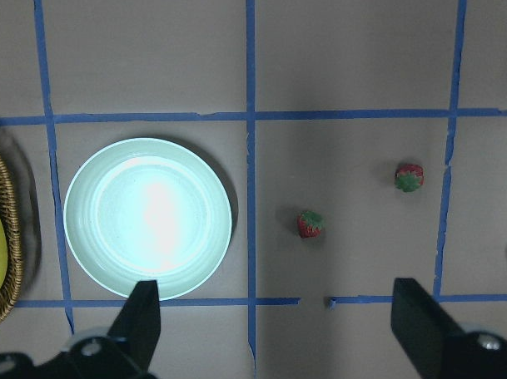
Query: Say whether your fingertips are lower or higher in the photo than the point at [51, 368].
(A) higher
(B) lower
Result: (A)
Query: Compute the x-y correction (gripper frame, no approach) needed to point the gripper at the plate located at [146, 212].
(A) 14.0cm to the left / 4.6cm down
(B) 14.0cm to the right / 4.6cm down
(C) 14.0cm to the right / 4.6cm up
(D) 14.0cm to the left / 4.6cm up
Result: (A)
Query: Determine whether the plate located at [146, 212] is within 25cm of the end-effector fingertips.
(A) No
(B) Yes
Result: (A)
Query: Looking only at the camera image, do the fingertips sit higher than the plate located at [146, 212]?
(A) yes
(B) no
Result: (B)
